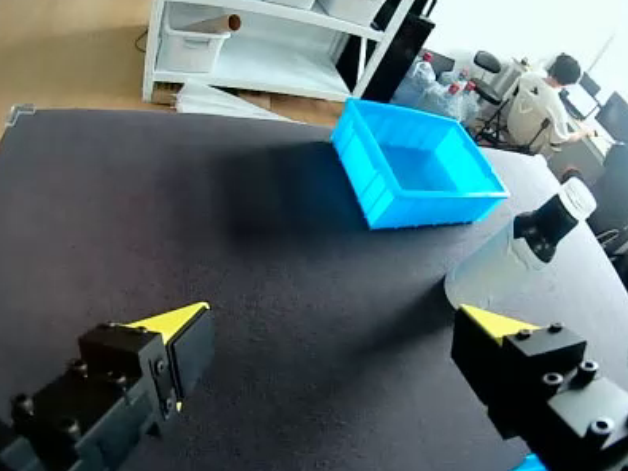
Input: Compare the depth of pixel <449, 126> and pixel <80, 70>; which is closer to the camera? Tell me briefly.
Output: Checking pixel <449, 126> against pixel <80, 70>, the one with less depth is pixel <449, 126>.
Input: What's the depth of pixel <428, 161> in this frame? A rough figure will do. Tell me briefly.
Output: Looking through the camera, pixel <428, 161> is about 528 millimeters away.
Input: How far off is pixel <428, 161> from pixel <449, 126>? A rough figure will do. Tell me briefly.
Output: Going straight from pixel <449, 126> to pixel <428, 161> covers 70 millimeters.
Input: What depth does the camera see pixel <325, 73> at? A rough figure will do. Tell me briefly.
Output: In this image, the depth of pixel <325, 73> is roughly 1770 millimeters.
Input: Tell me how far it is between pixel <80, 70> and pixel <80, 81>. A rough figure will do. Tell me briefly.
Output: The distance from pixel <80, 70> to pixel <80, 81> is 119 millimeters.
Input: Of pixel <80, 81> and pixel <458, 250>, which is a longer way from the camera? Tell me briefly.
Output: Of pixel <80, 81> and pixel <458, 250>, the one farther from the camera is pixel <80, 81>.
Input: i need the depth for pixel <185, 349>
A rough figure will do. Tell me briefly.
Output: The camera sees pixel <185, 349> at a depth of 89 millimeters.
